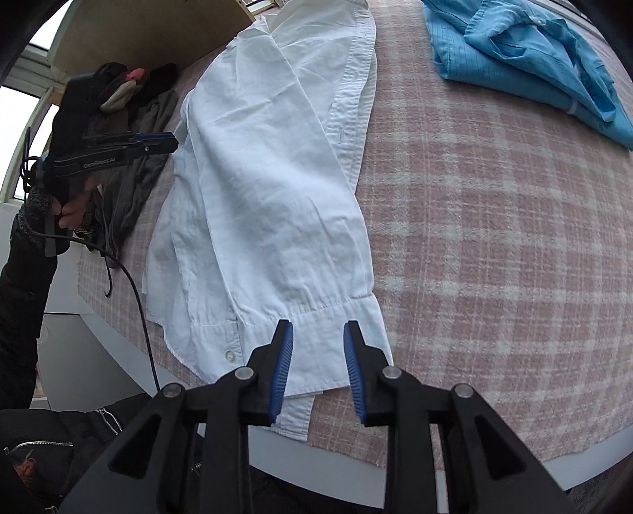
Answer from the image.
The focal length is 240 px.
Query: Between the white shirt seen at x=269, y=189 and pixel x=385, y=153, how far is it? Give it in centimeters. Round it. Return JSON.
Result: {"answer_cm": 10}
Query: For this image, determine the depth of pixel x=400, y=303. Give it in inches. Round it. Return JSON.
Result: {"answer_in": 7}
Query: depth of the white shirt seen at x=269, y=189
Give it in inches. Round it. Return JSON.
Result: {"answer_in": 7}
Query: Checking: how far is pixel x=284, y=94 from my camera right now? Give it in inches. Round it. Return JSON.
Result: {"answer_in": 8}
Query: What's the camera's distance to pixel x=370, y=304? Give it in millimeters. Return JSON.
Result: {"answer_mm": 170}
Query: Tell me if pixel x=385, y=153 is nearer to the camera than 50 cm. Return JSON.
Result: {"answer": true}
